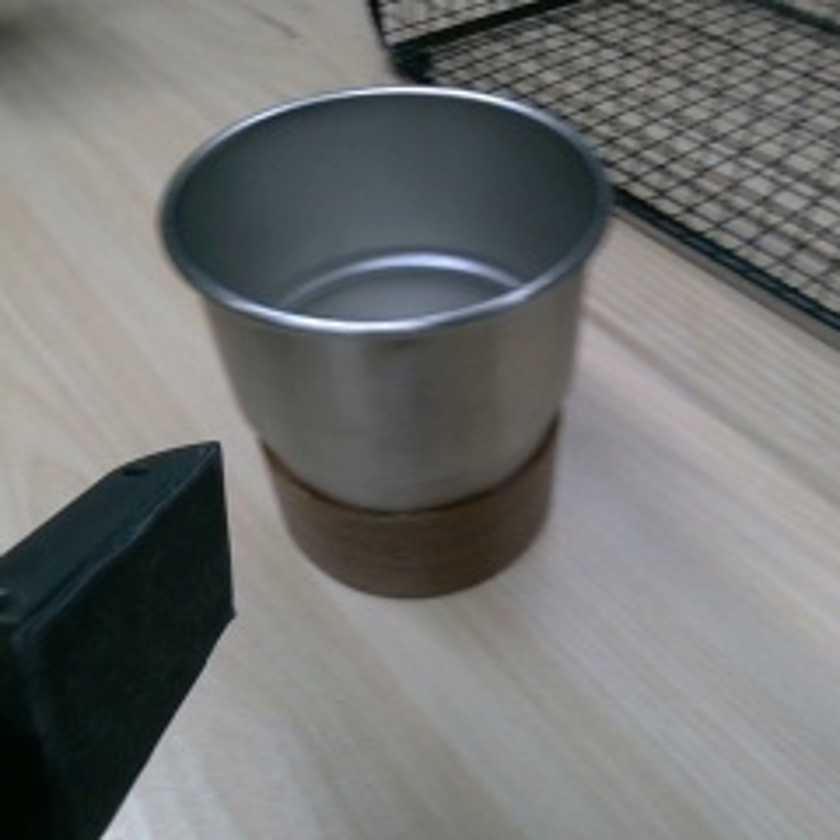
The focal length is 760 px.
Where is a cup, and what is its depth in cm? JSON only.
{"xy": [390, 330], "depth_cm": 11.1}
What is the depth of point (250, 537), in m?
0.185
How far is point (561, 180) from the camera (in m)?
0.152
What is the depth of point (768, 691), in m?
0.161
